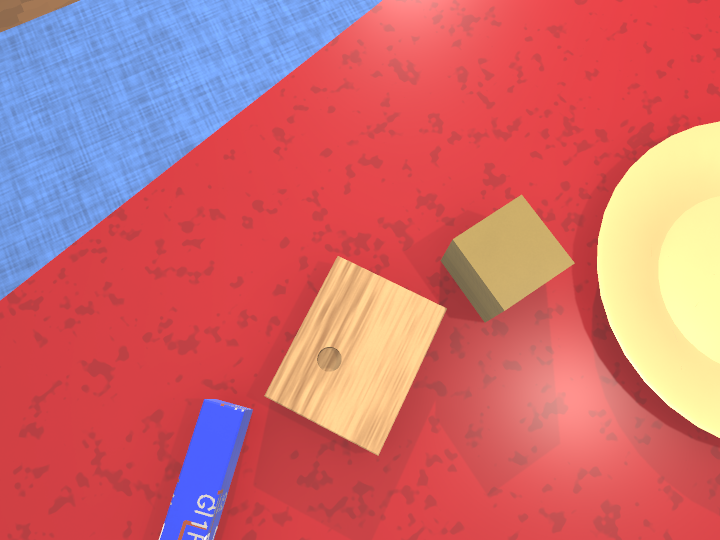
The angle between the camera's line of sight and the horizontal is 77°.
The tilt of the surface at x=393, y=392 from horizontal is 0°.
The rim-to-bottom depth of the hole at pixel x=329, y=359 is 5 millimeters.
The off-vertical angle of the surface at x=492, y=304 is 0°.
